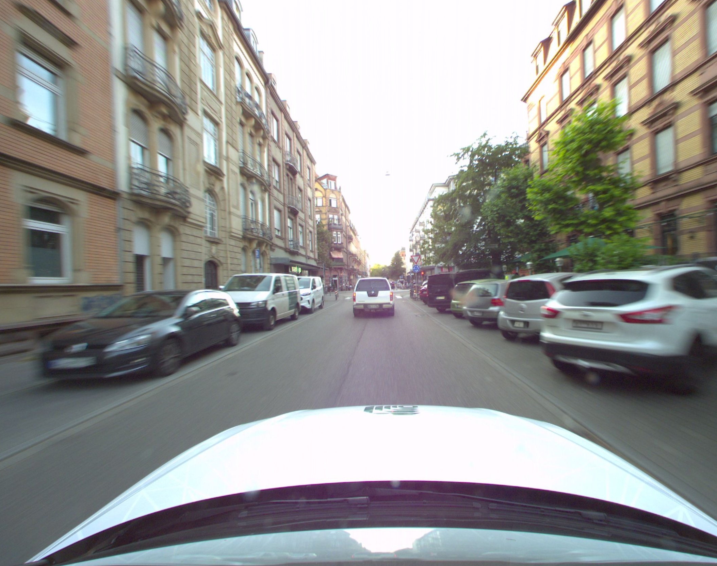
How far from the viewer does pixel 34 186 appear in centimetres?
793

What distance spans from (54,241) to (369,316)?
10319mm

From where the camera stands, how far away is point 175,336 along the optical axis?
6.31 m

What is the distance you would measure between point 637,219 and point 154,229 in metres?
18.0

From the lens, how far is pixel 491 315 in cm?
931

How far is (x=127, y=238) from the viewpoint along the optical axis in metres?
10.5

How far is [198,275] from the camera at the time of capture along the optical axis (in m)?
14.2

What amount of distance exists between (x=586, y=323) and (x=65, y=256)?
37.5ft

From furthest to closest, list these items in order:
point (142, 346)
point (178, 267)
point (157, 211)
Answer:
point (178, 267) > point (157, 211) > point (142, 346)

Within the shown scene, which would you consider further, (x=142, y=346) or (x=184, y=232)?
(x=184, y=232)

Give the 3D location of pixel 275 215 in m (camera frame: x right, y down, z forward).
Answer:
(-6.04, -4.98, 25.24)

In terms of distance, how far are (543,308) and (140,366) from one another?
246 inches

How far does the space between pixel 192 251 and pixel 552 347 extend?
43.9ft

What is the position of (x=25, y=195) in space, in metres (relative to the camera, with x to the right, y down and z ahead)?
(-7.09, -1.85, 7.74)

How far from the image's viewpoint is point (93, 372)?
17.3 ft

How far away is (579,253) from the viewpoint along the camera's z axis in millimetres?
12453

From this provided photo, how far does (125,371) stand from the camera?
5.24 m

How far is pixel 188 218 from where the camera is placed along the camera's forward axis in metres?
13.4

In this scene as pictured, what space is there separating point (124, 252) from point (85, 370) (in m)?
6.29

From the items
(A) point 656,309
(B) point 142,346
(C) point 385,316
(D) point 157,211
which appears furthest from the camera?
(C) point 385,316

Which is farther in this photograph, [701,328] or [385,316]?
[385,316]

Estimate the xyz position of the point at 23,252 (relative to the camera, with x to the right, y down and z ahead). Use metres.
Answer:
(-7.04, -0.64, 7.67)

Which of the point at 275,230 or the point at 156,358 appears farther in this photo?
the point at 275,230
